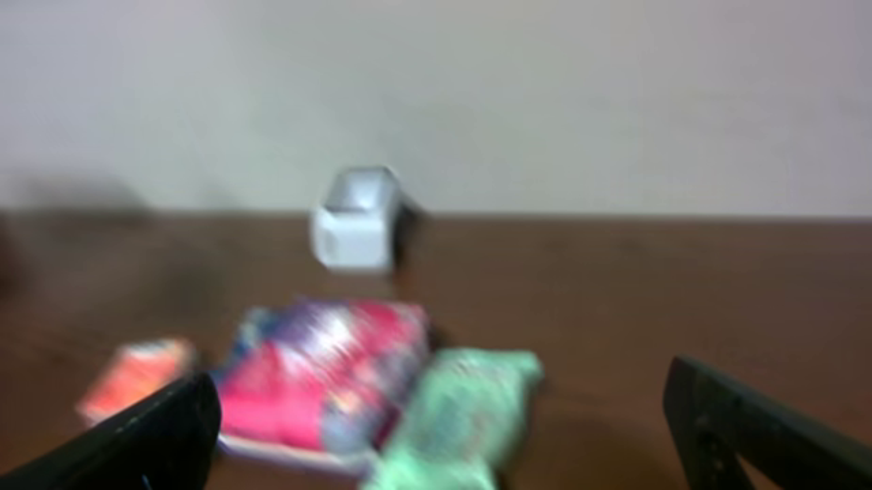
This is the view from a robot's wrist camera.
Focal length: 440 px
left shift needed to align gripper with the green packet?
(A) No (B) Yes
A
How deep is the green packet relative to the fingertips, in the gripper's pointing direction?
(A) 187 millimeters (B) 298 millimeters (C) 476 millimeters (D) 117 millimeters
D
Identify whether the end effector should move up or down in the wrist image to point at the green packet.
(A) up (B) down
B
